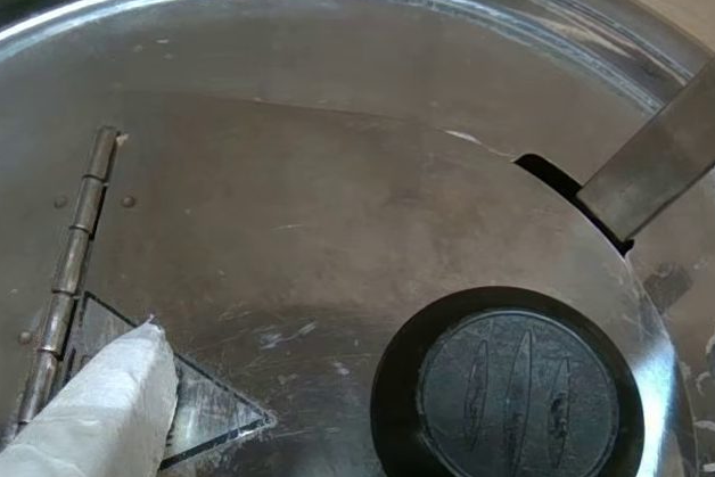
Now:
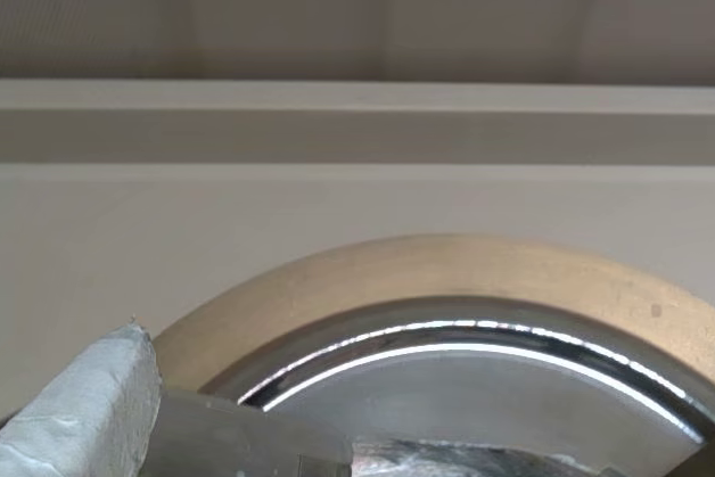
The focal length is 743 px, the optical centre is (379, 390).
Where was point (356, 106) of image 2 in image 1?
out of view
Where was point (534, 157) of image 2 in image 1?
out of view
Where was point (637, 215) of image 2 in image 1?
out of view
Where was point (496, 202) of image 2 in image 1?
out of view
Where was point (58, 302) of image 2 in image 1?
out of view
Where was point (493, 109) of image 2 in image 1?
out of view
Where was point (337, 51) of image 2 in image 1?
out of view
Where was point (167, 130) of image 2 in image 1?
out of view
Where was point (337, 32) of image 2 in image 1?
out of view
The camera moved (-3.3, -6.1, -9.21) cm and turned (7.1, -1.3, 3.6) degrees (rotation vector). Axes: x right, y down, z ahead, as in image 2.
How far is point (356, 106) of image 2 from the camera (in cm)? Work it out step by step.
Same point in image 1: out of view, so can't triangulate
Depth by eye ≈ 29.1 cm
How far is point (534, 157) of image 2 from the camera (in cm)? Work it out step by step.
Same point in image 1: out of view, so can't triangulate
Depth by eye ≈ 31.6 cm
